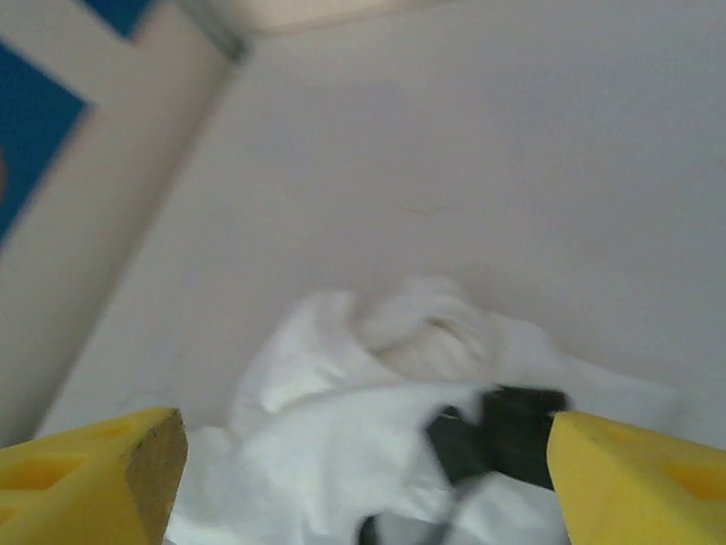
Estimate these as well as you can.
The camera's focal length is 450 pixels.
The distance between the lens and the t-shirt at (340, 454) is 11 in.
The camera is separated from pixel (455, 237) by 15 in.
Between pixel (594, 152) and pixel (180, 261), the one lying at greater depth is pixel (180, 261).
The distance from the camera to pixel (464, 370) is 11 in.
